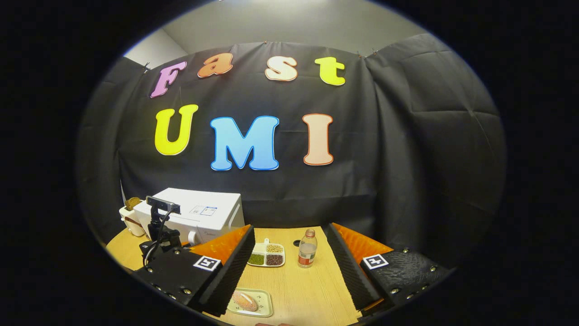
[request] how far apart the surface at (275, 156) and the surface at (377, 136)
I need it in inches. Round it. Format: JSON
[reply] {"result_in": 23}
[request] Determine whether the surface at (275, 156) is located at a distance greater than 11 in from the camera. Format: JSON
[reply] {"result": true}
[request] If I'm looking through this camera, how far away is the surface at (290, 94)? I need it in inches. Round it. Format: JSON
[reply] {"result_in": 26}
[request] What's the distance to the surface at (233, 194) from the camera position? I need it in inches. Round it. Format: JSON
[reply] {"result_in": 23}
